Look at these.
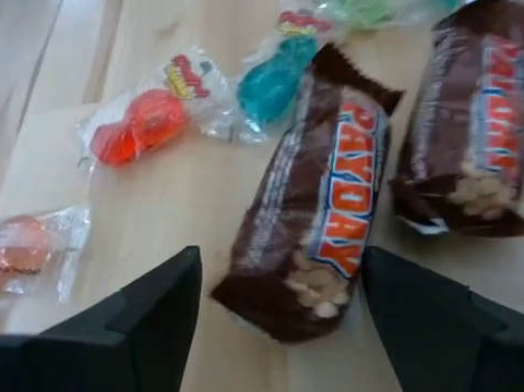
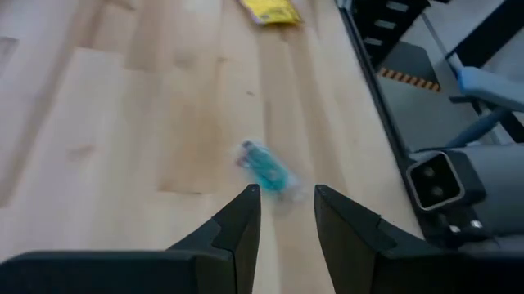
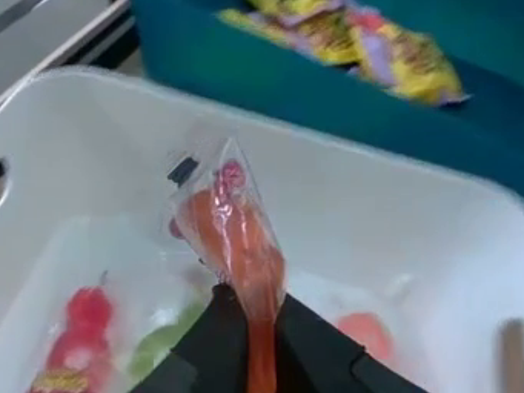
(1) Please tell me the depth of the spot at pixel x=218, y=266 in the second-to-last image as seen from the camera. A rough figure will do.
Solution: 2 in.
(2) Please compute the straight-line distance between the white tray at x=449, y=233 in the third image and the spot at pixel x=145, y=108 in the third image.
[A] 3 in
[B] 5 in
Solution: [B] 5 in
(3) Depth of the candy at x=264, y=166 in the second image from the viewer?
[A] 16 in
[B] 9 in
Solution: [B] 9 in
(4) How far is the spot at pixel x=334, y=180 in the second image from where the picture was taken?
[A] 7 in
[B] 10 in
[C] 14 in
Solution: [B] 10 in
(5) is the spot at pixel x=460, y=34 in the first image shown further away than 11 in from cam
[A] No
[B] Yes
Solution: [A] No
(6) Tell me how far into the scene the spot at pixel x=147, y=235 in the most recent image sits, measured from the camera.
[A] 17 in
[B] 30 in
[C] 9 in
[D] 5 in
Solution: [C] 9 in
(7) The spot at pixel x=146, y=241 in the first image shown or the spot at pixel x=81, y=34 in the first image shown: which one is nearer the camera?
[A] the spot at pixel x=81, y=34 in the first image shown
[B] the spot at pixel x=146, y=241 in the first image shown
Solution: [B] the spot at pixel x=146, y=241 in the first image shown
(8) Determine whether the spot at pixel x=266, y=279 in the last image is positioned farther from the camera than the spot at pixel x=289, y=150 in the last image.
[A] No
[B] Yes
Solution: [A] No
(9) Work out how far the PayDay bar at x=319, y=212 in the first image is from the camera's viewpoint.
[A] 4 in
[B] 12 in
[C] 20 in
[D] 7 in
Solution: [A] 4 in
